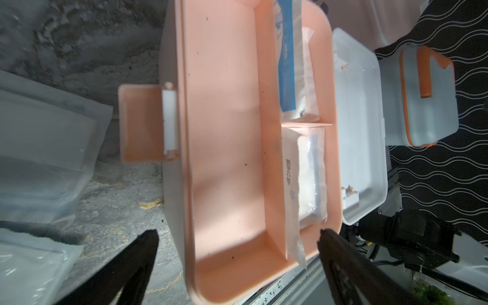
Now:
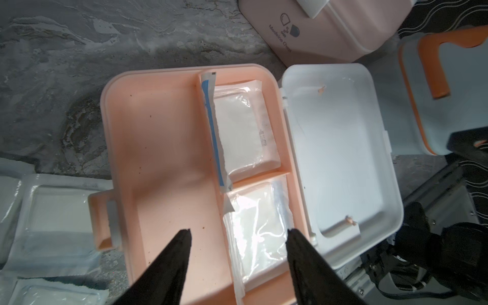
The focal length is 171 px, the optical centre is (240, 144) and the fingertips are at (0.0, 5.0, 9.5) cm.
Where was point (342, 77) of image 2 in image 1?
[360, 62]
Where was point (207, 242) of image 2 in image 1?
[247, 181]
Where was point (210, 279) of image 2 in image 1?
[246, 222]
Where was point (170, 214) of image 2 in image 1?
[215, 141]
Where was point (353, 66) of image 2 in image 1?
[370, 56]
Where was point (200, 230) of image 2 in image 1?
[242, 167]
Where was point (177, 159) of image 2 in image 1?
[230, 80]
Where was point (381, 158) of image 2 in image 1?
[376, 142]
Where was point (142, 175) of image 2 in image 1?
[193, 84]
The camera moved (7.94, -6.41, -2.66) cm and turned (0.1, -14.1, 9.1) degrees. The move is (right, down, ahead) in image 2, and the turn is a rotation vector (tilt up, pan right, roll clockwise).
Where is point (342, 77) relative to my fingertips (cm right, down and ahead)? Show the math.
In image 1: (360, 62)
Lens distortion: small
With the camera's turn undone = (360, 62) rotated by (-0.1, 14.1, -9.1) degrees = (417, 17)
Shift in x = 417 - 342 = 75 px
Pixels from centre = 417 - 240 = 177 px
Depth = (focal length * move right - pixels from centre * move ahead) / shift = (171 * 7.94 - 177 * (-2.66)) / 75 = (1357.74 - (-470.82)) / 75 = 1828.56 / 75 = 24.4 cm
Right of the camera ≈ 14.6 cm
Down from the camera ≈ -9.0 cm
Offset = (right, down, depth) - fingertips = (14.6, -9.0, 24.4) - (0.0, 5.0, 9.5) = (14.6, -14.0, 14.9) cm
Between the fingers? no
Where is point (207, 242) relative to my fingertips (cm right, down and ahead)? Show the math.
In image 1: (247, 181)
Lens distortion: small
With the camera's turn undone = (247, 181) rotated by (-0.1, 14.1, -9.1) degrees = (297, 178)
Shift in x = 297 - 207 = 90 px
Pixels from centre = 297 - 240 = 57 px
Depth = (focal length * move right - pixels from centre * move ahead) / shift = (171 * 7.94 - 57 * (-2.66)) / 90 = (1357.74 - (-151.62)) / 90 = 1509.36 / 90 = 16.8 cm
Right of the camera ≈ -3.3 cm
Down from the camera ≈ 9.0 cm
Offset = (right, down, depth) - fingertips = (-3.3, 9.0, 16.8) - (0.0, 5.0, 9.5) = (-3.3, 4.0, 7.3) cm
Between the fingers? no
